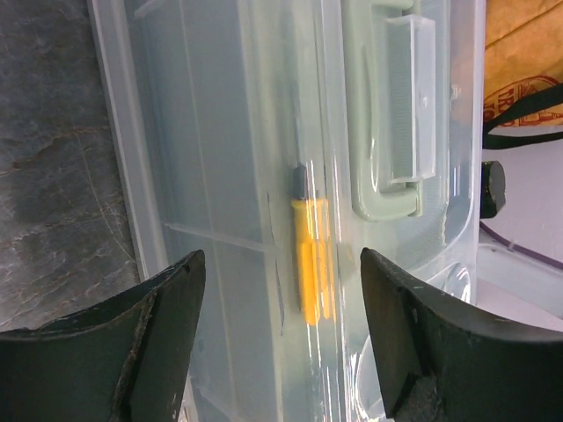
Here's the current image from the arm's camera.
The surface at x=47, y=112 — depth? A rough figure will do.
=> 25 cm
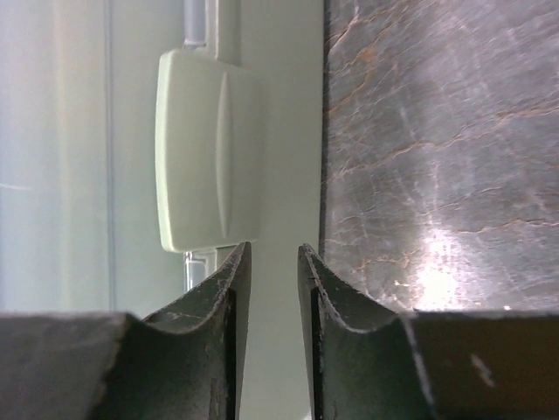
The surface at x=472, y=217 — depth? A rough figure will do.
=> 19 cm
